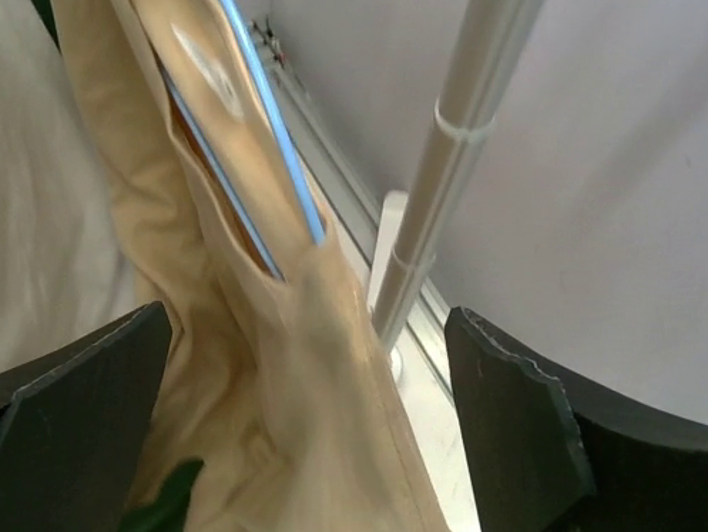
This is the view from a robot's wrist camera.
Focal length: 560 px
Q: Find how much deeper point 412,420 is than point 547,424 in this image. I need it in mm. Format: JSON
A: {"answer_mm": 435}
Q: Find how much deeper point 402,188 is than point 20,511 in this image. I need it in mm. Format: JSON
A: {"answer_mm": 519}
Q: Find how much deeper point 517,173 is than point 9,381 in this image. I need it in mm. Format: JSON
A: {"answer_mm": 340}
